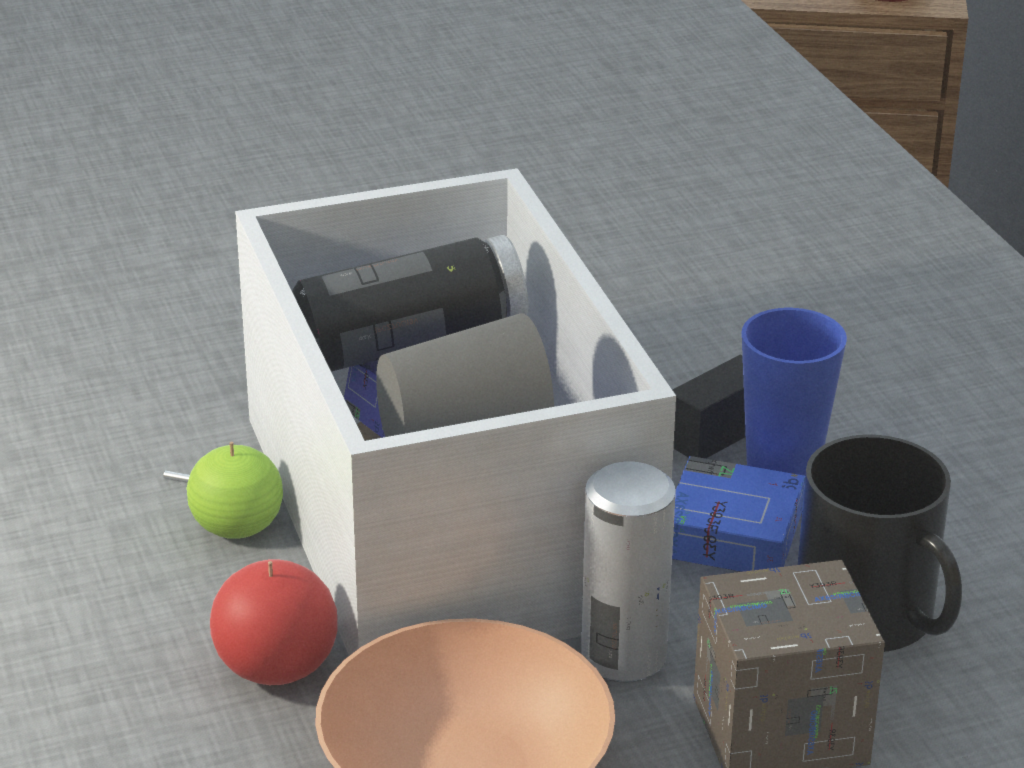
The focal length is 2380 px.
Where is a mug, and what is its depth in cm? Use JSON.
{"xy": [884, 543], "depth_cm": 143.9}
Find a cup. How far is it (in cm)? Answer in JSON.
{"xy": [789, 385], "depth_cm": 156.6}
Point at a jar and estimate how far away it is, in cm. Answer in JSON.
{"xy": [411, 299], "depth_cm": 155.2}
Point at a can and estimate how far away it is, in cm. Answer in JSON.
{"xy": [627, 570], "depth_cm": 140.8}
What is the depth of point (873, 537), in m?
1.437
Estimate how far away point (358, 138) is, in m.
2.060
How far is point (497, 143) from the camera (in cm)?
205.4
